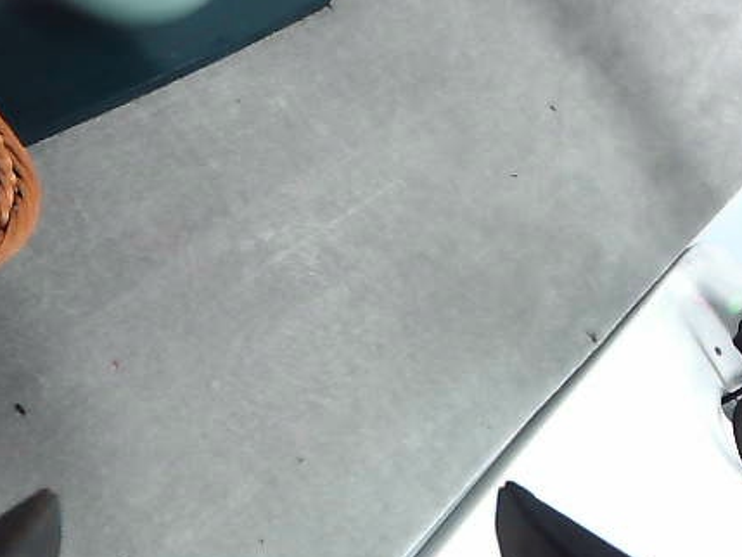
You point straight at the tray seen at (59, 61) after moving 10 cm to the left and 6 cm up.
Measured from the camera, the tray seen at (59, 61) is 37 cm away.
